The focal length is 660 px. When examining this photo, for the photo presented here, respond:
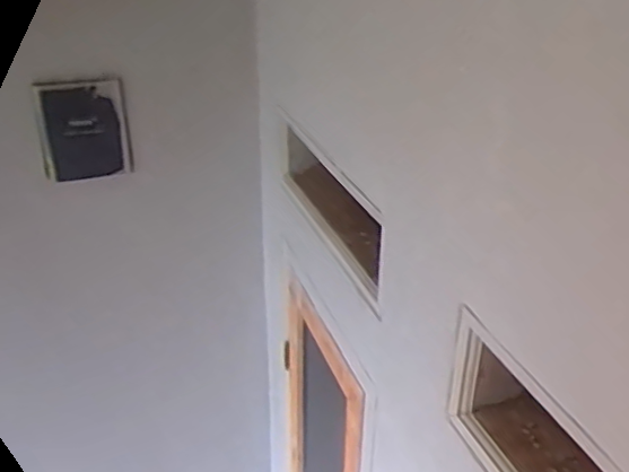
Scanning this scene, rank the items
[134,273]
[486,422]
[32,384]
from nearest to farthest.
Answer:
[486,422], [134,273], [32,384]

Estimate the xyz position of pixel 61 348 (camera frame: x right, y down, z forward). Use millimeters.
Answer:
(-637, 283, 1659)

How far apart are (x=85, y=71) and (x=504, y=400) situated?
2.800 ft

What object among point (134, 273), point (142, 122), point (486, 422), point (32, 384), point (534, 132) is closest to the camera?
point (534, 132)

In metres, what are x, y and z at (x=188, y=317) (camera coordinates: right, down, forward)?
(-0.318, 0.206, 1.658)

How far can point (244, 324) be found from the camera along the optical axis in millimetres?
1698

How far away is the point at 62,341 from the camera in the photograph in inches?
64.75

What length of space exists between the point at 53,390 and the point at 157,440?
0.324 metres

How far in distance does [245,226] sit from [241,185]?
5.09 inches

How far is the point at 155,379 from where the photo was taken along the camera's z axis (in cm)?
176.4

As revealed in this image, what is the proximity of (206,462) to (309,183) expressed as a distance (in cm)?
104.2

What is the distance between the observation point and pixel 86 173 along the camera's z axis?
1.264 m

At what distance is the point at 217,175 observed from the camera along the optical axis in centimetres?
135.4

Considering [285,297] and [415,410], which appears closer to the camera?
[415,410]

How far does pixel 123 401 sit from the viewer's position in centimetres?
177.9

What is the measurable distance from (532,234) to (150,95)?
0.763 m

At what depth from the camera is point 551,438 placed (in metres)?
0.669

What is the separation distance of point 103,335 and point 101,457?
0.417 metres

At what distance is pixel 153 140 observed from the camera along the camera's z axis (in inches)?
49.92

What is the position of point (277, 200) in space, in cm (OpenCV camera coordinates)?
(-7.8, -7.5, 138.4)

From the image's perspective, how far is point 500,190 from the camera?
67.3 cm

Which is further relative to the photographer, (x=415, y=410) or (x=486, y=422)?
(x=415, y=410)

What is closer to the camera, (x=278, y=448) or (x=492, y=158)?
(x=492, y=158)
